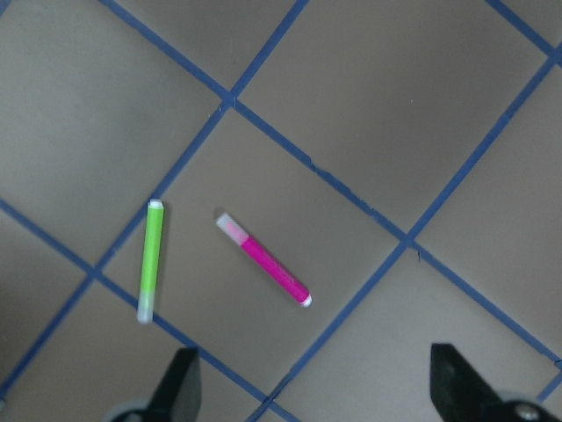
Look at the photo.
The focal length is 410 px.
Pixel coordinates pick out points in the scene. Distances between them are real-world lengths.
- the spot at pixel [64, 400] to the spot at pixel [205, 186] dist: 29.4 centimeters
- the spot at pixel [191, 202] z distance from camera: 43.2 centimeters
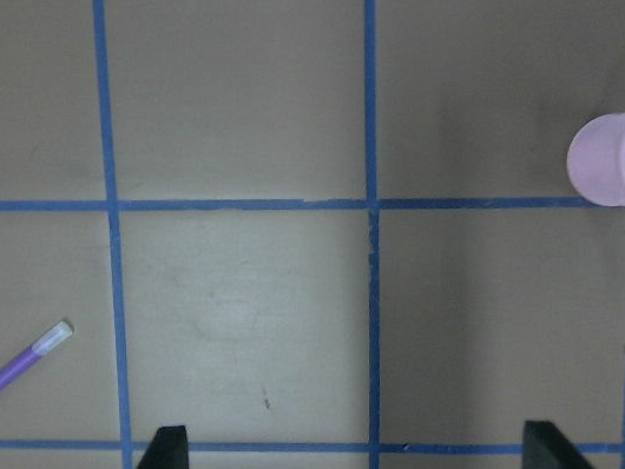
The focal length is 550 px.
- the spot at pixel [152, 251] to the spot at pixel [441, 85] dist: 30.3 centimeters
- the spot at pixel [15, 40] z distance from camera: 48.8 centimeters
